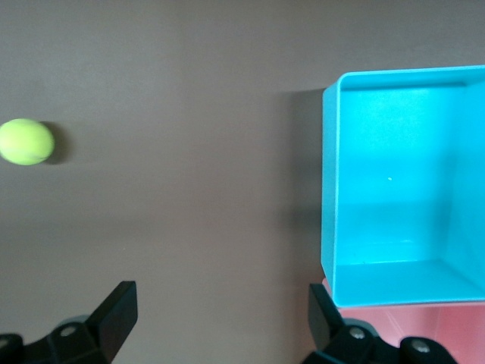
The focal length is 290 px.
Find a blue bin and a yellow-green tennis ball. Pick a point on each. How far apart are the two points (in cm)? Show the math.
Blue bin: pixel (328, 189), depth ≈ 43.3 cm
Yellow-green tennis ball: pixel (26, 142), depth ≈ 41.6 cm
Gap in the image plane ≈ 44.1 cm
Depth gap = 43.3 − 41.6 = 1.7 cm
Straight-line distance = √(gap in the image plane² + depth gap²) = √(44.1² + 1.7²) = 44.1 cm
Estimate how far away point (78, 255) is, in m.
0.51
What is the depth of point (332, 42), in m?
0.43
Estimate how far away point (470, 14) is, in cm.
42.8
